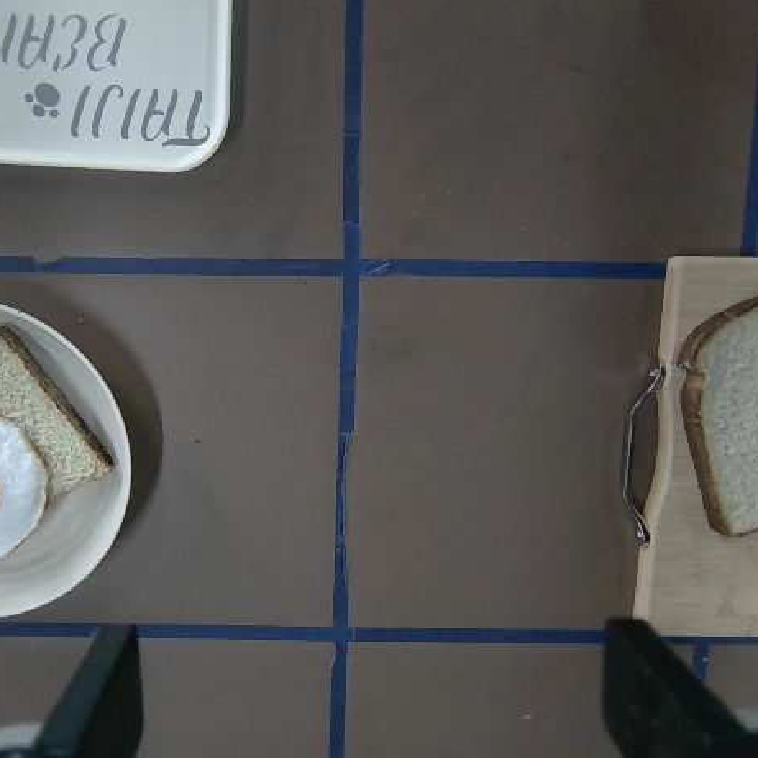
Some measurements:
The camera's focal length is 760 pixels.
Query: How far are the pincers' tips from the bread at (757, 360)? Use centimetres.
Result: 37.6 cm
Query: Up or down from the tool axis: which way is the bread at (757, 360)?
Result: up
